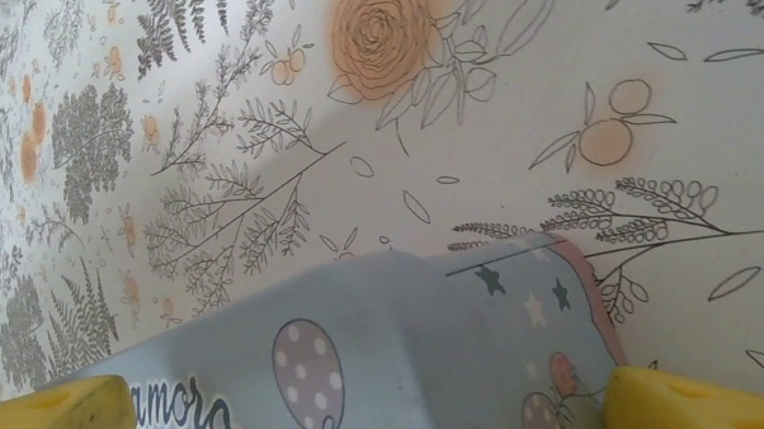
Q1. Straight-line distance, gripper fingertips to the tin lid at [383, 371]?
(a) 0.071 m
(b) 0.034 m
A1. (b) 0.034 m

